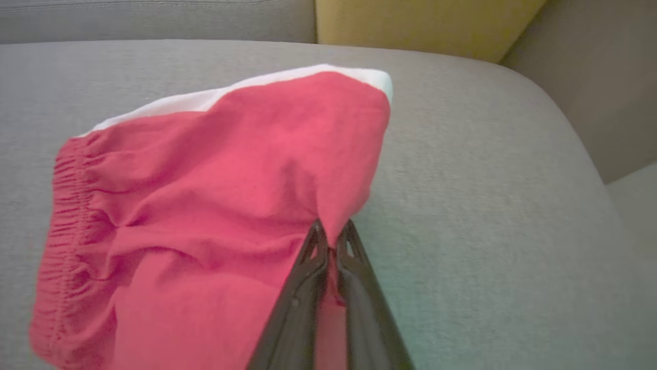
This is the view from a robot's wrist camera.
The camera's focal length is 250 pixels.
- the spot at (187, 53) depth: 25 cm
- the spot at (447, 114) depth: 25 cm
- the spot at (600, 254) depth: 21 cm
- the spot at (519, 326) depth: 17 cm
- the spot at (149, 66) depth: 24 cm
